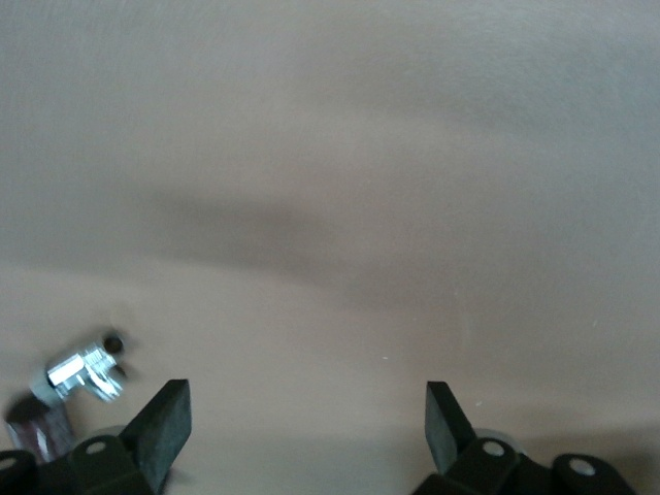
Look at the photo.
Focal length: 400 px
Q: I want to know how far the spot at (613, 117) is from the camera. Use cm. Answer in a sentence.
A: The camera is 19.0 cm from the spot at (613, 117).
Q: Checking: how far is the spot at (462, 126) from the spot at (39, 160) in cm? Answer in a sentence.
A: I get 20.6 cm.
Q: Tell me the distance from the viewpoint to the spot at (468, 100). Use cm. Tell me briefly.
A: Depth: 18.5 cm.
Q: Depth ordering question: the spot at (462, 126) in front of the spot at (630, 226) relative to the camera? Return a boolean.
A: True
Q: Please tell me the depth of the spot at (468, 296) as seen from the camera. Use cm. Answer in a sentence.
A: It's about 24.1 cm away.
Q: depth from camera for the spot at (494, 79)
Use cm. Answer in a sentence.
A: I'd estimate 18.0 cm.
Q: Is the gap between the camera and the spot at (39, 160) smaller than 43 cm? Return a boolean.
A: True
